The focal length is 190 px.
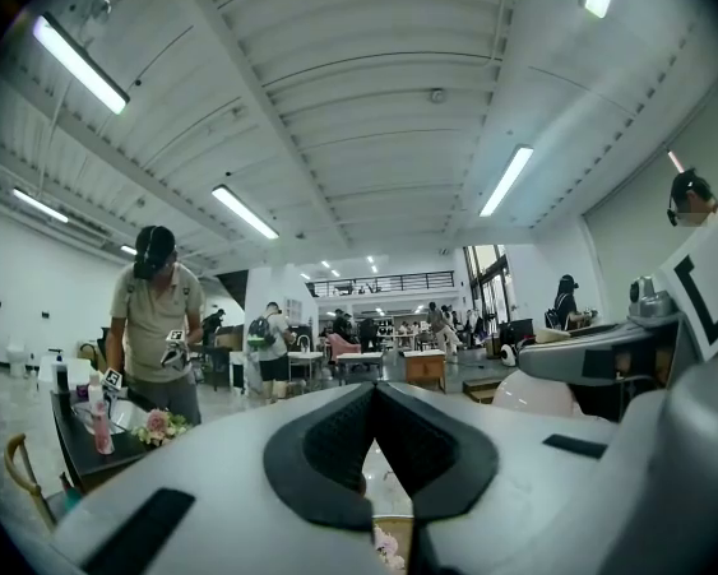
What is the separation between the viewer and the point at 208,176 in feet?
5.962

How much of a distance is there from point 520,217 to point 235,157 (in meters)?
4.340

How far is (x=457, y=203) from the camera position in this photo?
8.069ft

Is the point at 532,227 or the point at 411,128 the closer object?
the point at 411,128

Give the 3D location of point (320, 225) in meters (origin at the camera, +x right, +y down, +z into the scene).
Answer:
(-0.621, -1.007, 3.027)

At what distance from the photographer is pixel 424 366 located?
2663mm

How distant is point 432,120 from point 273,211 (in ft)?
7.605

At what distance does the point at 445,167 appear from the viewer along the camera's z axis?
6.134 feet

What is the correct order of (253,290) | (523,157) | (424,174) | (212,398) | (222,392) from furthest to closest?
(253,290), (222,392), (212,398), (424,174), (523,157)

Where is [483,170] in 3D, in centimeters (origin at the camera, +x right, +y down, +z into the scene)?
(145.6, -141.1, 182.7)

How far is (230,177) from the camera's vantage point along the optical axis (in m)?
1.906

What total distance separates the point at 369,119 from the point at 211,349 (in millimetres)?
4511

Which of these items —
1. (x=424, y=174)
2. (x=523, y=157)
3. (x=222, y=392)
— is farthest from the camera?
(x=222, y=392)

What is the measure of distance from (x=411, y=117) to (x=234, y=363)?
4268 millimetres

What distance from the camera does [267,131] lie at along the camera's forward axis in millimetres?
1283

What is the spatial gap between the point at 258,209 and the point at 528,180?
3.815 meters

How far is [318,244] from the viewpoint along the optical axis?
369.3 centimetres

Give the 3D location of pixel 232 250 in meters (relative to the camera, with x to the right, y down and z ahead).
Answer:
(-2.719, -0.800, 3.773)

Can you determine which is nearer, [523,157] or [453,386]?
[523,157]

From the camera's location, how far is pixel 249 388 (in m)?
2.891

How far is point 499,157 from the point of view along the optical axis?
63.12 inches

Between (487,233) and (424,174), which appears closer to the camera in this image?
(424,174)

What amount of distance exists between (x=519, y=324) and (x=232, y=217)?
5355 millimetres
